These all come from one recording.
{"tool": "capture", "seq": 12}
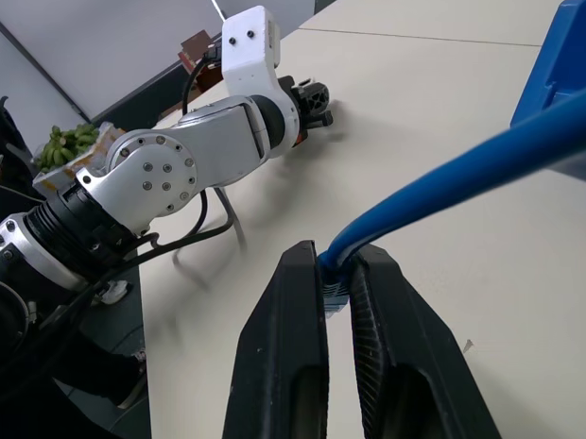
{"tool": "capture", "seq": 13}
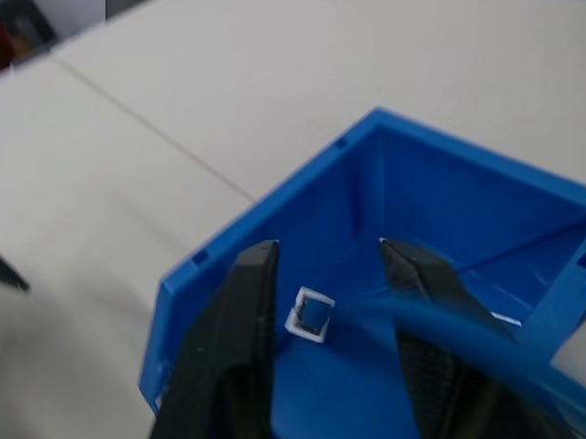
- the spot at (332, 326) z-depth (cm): 21.5
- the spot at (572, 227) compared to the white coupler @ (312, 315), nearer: spot at (572, 227)
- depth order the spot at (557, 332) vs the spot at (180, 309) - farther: spot at (180, 309)
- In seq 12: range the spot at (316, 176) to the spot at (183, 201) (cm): 12.6
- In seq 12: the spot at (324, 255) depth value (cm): 8.6
